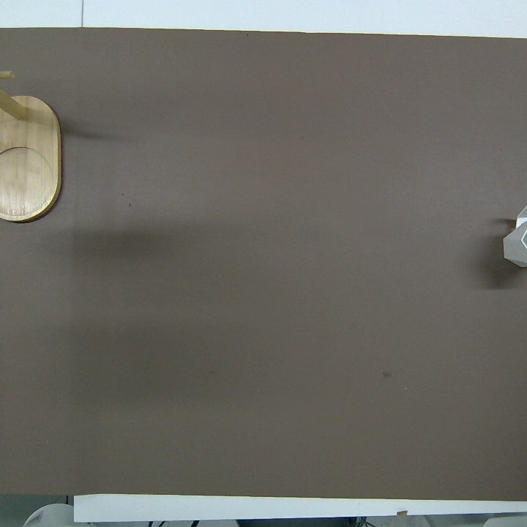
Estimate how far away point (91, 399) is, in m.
0.826
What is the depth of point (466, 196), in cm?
86.6
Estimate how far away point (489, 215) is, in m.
0.857
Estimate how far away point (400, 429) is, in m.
0.831
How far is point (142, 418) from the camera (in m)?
0.834
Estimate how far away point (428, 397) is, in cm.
83.7
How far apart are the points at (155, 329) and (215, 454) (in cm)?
23.1
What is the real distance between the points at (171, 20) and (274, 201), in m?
0.375
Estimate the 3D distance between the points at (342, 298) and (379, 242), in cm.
11.5
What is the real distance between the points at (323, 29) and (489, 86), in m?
0.310
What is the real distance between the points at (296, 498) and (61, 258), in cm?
56.2
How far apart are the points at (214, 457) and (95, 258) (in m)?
0.388
